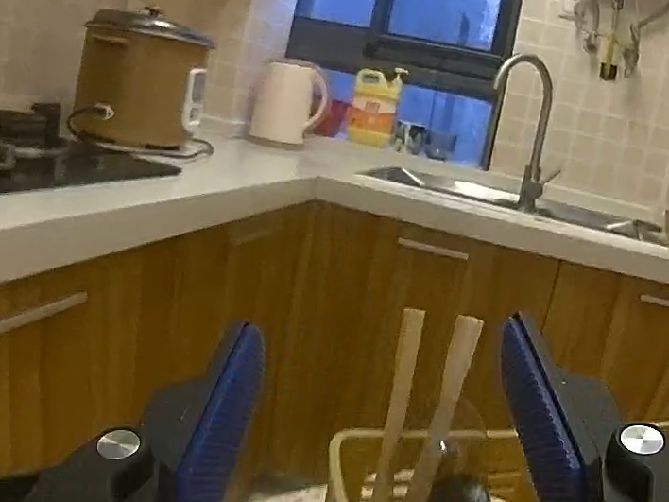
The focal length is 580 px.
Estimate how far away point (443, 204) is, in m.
1.14
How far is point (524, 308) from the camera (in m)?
1.11
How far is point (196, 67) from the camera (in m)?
1.06
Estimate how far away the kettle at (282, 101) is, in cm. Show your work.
Physical size: about 20.3 cm
Opposite edges: (255, 96), (327, 110)
Apparent size = sqrt((327 - 255)^2 + (110 - 96)^2) = 73 px
Distance = focal length * physical size / apparent size = 580 * 20.3 / 73 = 161.3 cm
